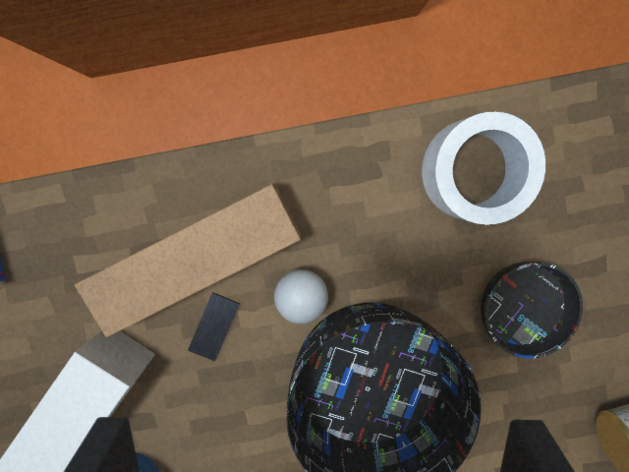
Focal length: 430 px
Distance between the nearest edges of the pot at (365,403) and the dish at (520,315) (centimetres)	4.9
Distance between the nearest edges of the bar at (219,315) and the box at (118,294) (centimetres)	1.5
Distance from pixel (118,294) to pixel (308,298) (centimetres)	18.6
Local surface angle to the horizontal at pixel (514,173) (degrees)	90
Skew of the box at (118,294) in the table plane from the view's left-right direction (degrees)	27
